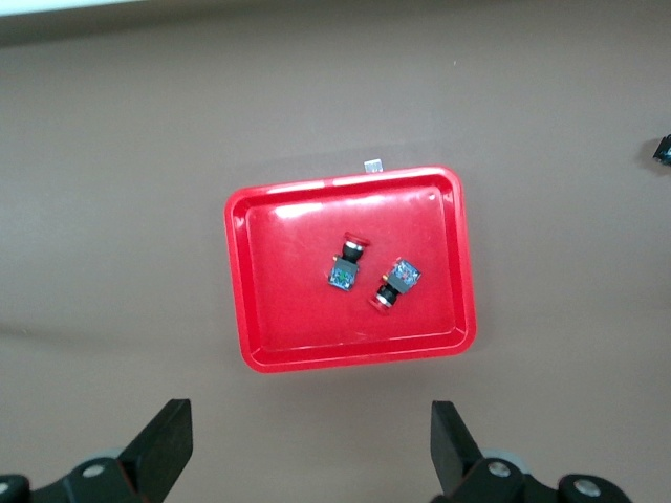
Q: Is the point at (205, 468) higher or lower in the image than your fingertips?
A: lower
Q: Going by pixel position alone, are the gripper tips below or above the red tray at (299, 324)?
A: below
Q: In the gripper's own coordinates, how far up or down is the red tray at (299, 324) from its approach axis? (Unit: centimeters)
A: down 7.6 cm
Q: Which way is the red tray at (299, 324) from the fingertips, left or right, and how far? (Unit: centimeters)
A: left 4.8 cm
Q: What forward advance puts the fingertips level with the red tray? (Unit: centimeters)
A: 42.9 cm
